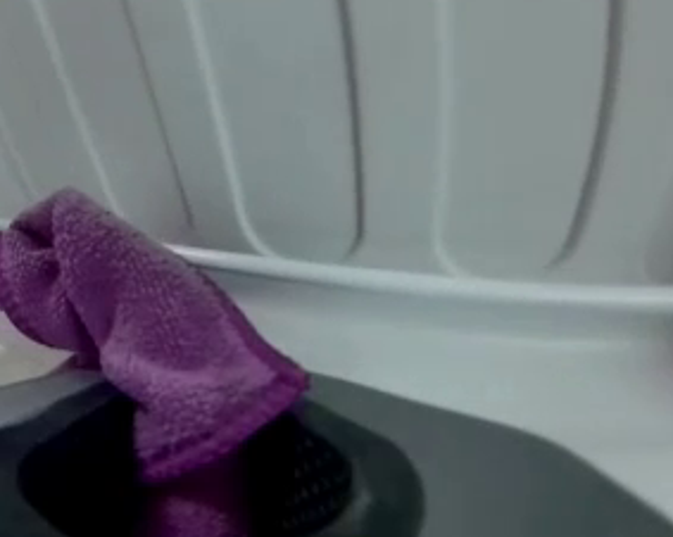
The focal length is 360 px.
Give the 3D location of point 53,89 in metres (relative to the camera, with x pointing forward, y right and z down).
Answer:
(0.086, -0.093, -0.060)

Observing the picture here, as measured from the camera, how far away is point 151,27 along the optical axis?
7.1 cm

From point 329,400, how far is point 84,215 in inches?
3.15

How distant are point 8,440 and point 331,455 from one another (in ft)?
0.201

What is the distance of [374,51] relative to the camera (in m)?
0.071

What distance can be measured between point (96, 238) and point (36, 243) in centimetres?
2.4

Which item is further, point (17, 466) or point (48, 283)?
point (48, 283)

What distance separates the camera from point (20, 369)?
18.3 cm

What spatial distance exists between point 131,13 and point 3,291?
3.58 inches

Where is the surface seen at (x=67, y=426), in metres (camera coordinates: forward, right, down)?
(0.058, -0.050, 0.036)

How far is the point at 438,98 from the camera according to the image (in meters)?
0.077

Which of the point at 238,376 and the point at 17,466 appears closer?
the point at 17,466

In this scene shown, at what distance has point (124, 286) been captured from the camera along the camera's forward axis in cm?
8.4

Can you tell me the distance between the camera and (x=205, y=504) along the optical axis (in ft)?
0.260

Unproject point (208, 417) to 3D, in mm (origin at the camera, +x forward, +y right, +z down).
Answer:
(75, -26, 33)

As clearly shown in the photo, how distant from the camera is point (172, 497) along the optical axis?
7.7 centimetres

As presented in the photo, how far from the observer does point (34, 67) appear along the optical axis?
3.16 inches

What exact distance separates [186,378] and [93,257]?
0.041 meters

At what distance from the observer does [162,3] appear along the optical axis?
0.219 ft

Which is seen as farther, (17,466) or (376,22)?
(376,22)
